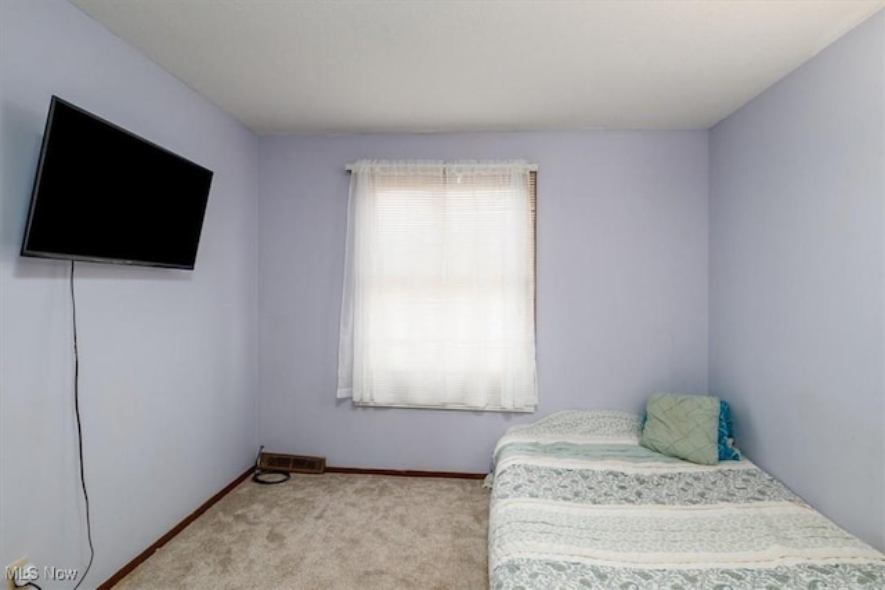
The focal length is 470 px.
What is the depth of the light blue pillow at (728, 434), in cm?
272.6
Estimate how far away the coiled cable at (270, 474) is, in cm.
336.7
